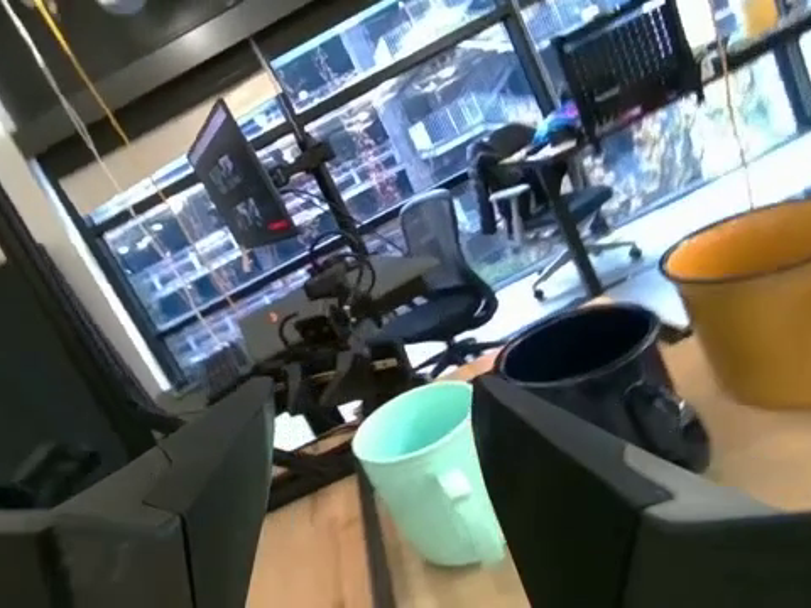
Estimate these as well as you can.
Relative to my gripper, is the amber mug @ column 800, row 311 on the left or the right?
Right

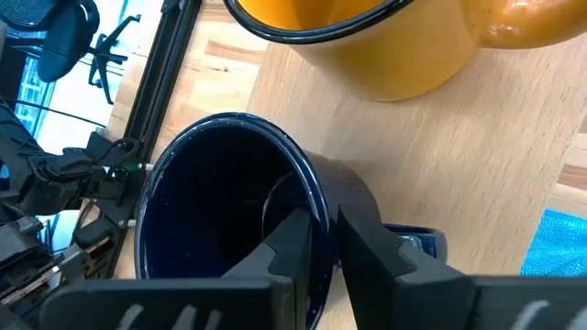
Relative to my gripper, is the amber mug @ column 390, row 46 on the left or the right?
Right

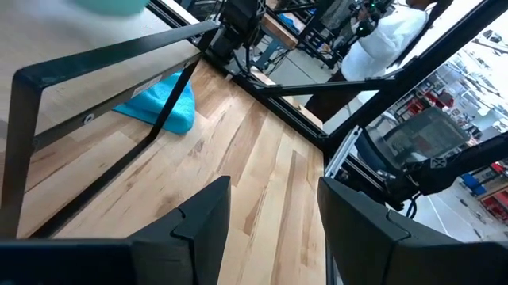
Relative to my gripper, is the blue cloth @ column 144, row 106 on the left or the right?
Left

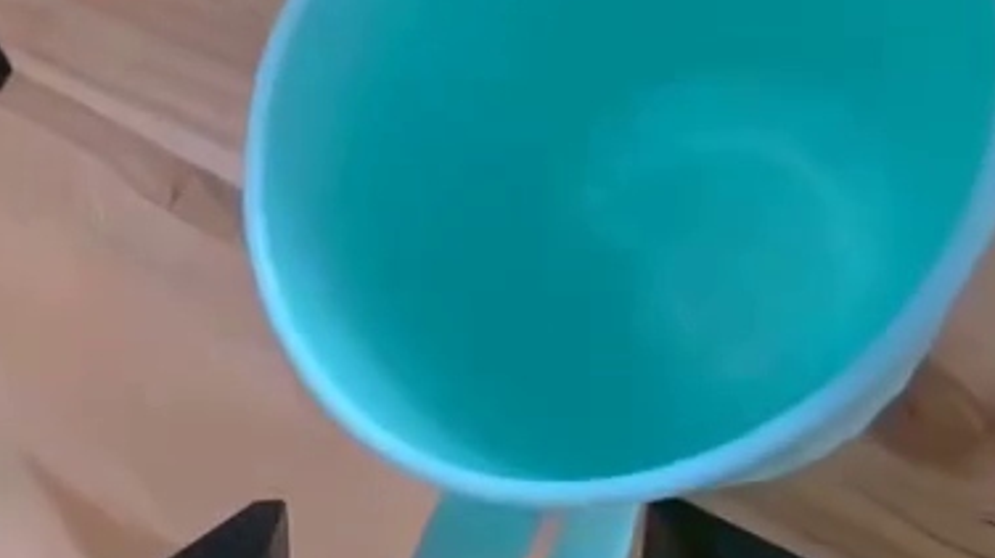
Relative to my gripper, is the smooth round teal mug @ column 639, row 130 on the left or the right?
Right

